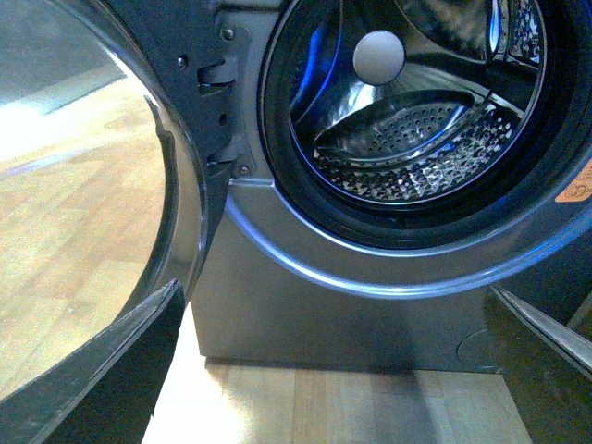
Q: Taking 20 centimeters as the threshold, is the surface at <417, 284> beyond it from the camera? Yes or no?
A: Yes.
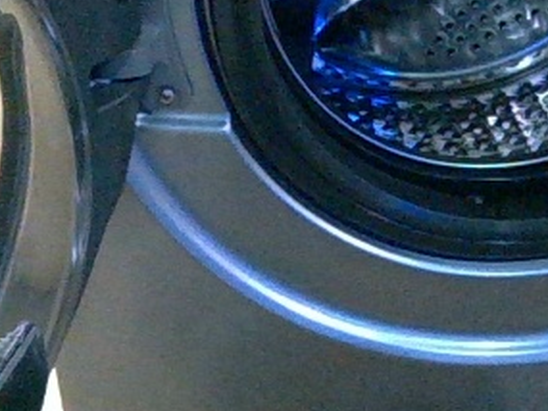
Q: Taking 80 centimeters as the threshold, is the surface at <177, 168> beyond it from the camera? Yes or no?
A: No.
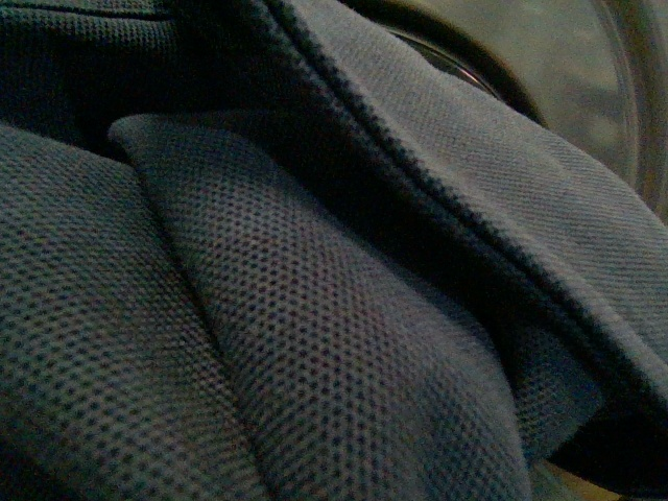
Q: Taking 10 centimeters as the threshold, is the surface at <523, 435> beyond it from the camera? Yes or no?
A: No.
